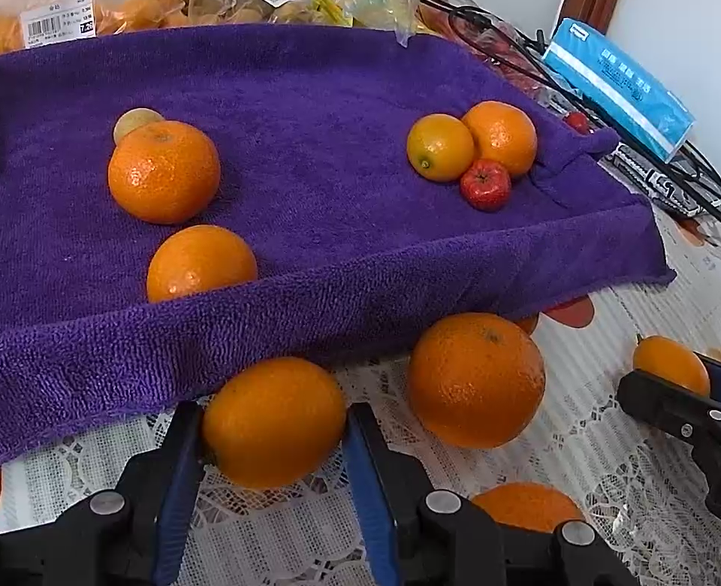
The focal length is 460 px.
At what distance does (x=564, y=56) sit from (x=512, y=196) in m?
0.252

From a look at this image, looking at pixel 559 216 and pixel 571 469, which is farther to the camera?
pixel 559 216

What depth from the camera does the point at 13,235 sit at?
0.136m

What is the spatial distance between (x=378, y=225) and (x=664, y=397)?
0.137 metres

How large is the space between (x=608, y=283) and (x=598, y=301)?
16 mm

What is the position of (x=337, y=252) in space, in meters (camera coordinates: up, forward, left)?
(0.015, 0.172, 0.008)

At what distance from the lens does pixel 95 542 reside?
0.059 metres

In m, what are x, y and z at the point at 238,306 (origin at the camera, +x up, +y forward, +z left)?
(-0.003, 0.106, 0.029)

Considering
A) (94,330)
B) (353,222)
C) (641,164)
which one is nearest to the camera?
(94,330)

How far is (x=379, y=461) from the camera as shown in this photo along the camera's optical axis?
0.305ft

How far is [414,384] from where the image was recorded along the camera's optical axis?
13.0 cm

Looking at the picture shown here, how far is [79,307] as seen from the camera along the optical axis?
12.6cm

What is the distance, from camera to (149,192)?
5.56 inches

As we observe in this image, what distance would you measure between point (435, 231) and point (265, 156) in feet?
0.275

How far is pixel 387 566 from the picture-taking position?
0.072 meters

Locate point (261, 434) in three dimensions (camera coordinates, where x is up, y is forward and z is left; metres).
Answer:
(-0.032, 0.100, 0.022)

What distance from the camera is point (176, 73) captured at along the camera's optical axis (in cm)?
23.2

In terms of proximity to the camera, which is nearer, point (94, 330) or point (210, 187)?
point (94, 330)

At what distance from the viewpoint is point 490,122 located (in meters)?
0.217

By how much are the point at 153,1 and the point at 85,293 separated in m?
0.238

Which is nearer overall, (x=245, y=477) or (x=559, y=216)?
(x=245, y=477)

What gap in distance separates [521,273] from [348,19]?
0.246 m

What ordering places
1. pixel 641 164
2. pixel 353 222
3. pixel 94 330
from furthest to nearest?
pixel 641 164
pixel 353 222
pixel 94 330
